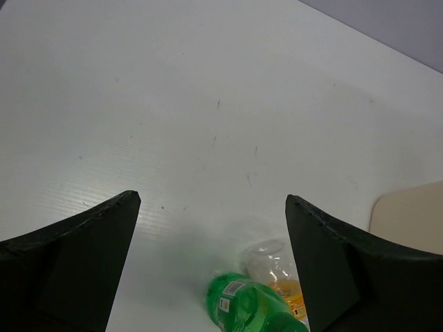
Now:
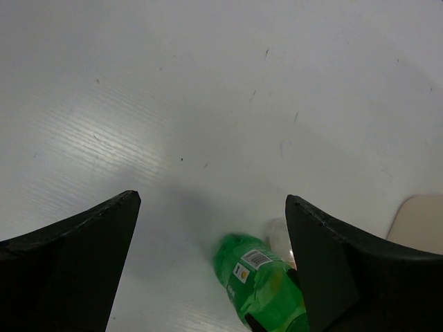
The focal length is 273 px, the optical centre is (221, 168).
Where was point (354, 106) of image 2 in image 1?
[305, 131]
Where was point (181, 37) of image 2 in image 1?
[143, 107]
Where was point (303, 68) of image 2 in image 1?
[253, 109]
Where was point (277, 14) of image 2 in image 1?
[221, 72]
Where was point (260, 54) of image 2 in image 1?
[213, 107]
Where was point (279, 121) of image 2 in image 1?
[241, 157]
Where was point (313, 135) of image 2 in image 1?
[275, 163]
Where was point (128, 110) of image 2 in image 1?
[109, 176]
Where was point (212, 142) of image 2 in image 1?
[186, 187]
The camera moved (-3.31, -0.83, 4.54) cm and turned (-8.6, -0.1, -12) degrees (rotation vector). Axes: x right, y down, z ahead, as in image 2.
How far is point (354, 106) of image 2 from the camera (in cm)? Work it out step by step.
Match in image 1: (305, 131)
Lens distortion: small
Corrected for the turn = (305, 131) rotated by (8.6, 0.1, 12) degrees = (318, 108)
Disparity in x = 318 - 354 = -36 px
Pixels from centre = 318 - 221 = 97 px
Depth = (focal length * move right - pixels from centre * move ahead) / disparity = (273 * (-3.31) - 97 * 4.54) / (-36) = (-903.63 - 440.38) / (-36) = -1344.01 / (-36) = 37.3 cm
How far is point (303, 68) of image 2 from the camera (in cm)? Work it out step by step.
Match in image 1: (253, 109)
Lens distortion: small
Corrected for the turn = (253, 109) rotated by (8.6, 0.1, 12) degrees = (271, 73)
Disparity in x = 271 - 303 = -32 px
Pixels from centre = 271 - 221 = 50 px
Depth = (focal length * move right - pixels from centre * move ahead) / disparity = (273 * (-3.31) - 50 * 4.54) / (-32) = (-903.63 - 227) / (-32) = -1130.63 / (-32) = 35.3 cm
